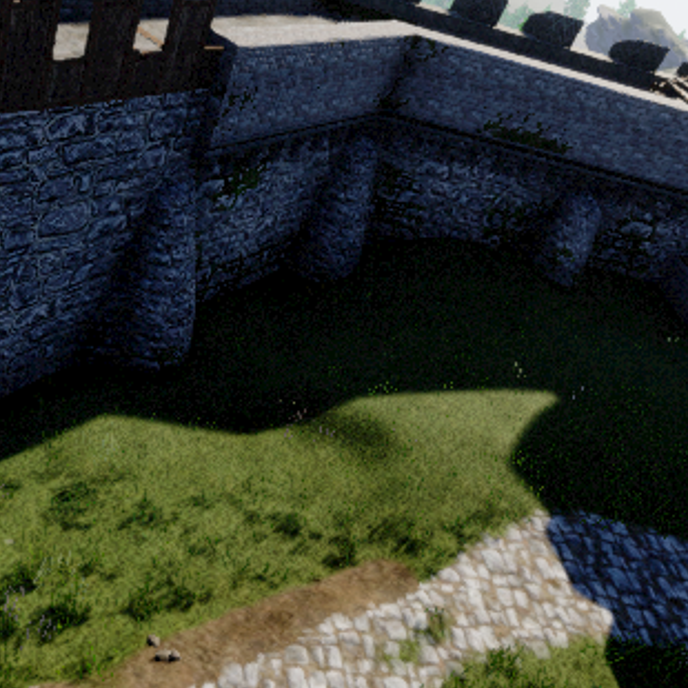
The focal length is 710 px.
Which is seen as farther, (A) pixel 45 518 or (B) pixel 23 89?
(A) pixel 45 518

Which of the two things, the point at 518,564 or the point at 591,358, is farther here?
the point at 591,358

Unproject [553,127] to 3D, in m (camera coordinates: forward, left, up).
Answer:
(23.70, -6.70, 7.15)

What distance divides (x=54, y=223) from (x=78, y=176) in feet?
3.88

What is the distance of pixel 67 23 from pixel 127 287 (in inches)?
264

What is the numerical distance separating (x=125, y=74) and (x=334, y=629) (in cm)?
1081

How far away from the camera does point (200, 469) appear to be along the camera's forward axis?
55.1 feet

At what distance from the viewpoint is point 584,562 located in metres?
17.0

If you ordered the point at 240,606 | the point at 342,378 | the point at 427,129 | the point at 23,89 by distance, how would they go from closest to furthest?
the point at 23,89, the point at 240,606, the point at 342,378, the point at 427,129

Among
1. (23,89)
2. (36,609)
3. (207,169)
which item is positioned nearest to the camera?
(23,89)

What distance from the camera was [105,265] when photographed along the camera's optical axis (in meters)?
16.7

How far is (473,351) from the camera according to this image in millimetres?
22369

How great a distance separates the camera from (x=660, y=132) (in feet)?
80.3

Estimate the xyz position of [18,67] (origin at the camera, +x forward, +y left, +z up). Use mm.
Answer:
(10883, 5569, 4709)

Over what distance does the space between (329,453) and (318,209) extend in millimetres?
9035

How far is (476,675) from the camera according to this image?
1391 cm

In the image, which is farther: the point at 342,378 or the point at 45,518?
the point at 342,378

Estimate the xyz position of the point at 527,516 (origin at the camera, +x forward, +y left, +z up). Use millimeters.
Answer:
(17448, -3767, -3496)

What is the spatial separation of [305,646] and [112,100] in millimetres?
10494

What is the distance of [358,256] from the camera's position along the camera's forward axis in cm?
2485

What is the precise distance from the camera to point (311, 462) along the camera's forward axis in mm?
17885

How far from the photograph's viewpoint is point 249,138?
17149 mm

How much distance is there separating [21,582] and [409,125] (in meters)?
17.1
